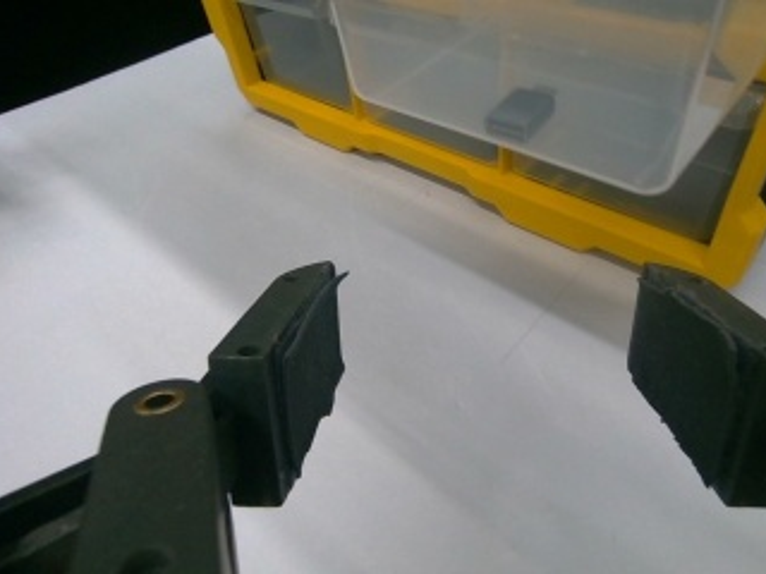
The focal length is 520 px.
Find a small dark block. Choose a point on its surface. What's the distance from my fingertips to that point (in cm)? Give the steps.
Where the fingertips would meet: pixel (485, 317), depth ≈ 11.2 cm
Small dark block: pixel (520, 111), depth ≈ 14.7 cm
Ahead = object depth - fingertip depth = 14.7 - 11.2 = 3.5 cm
Right of the fingertips ≈ 1.3 cm
Down from the fingertips ≈ -5.6 cm
Straight-line distance = √(ahead² + right² + down²) = √(3.5² + 1.3² + (-5.6)²) = 6.7 cm
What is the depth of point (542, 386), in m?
0.231
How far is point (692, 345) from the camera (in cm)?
8.6
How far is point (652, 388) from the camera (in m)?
0.099
